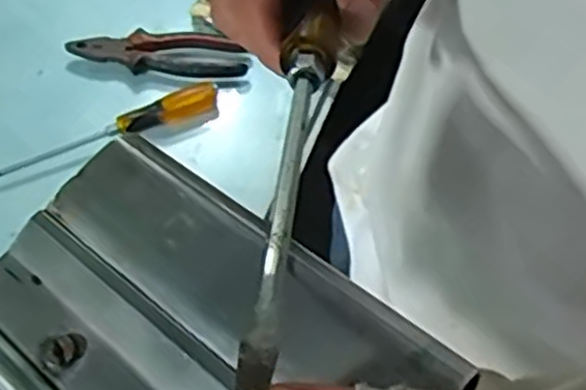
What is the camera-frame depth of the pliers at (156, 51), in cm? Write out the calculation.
Opposite edges: (65, 45), (248, 59)
Physical size parallel to the image plane ~ 19.8 cm
Apparent size = sqrt((248 - 65)**2 + (59 - 45)**2) = 184 px
Focal length ~ 770 px
Distance = focal length * physical size / apparent size = 770 * 19.8 / 184 = 82.9 cm
